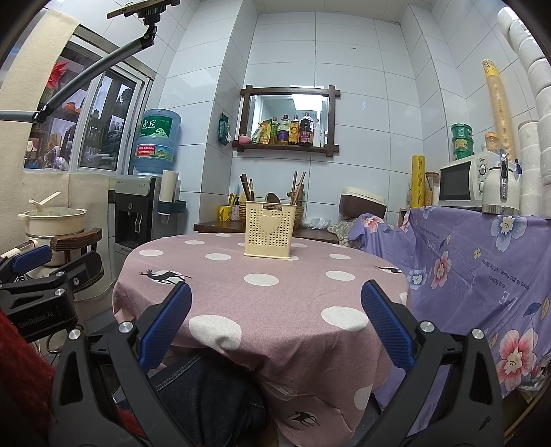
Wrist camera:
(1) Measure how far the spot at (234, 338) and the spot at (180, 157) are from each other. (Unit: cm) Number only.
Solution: 126.1
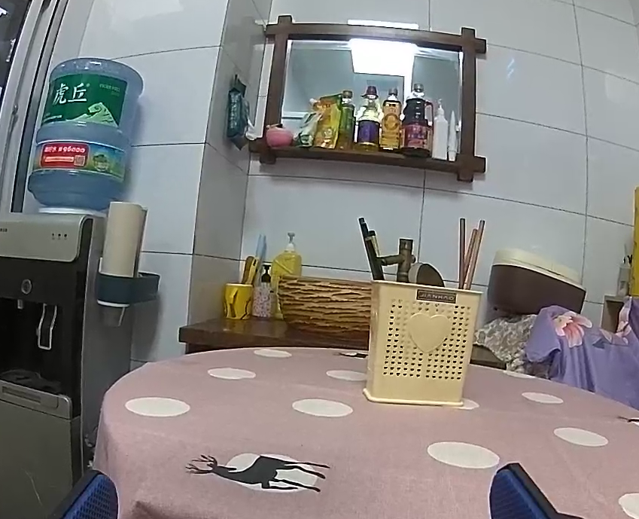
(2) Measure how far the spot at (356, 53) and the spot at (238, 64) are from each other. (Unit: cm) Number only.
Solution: 45.3
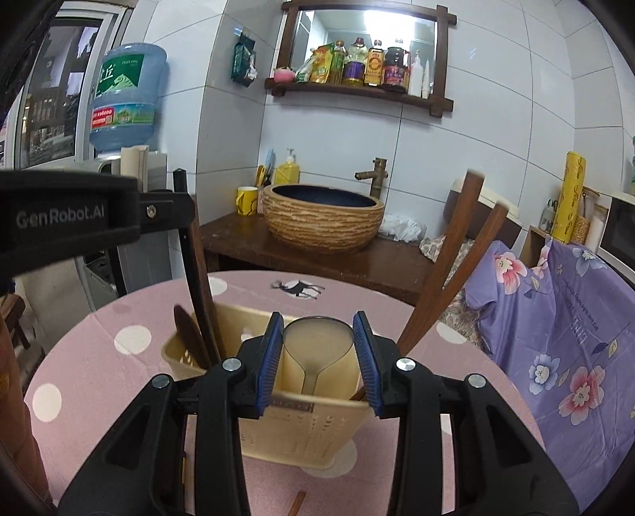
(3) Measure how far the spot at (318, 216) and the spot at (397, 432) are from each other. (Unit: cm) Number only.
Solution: 49.5
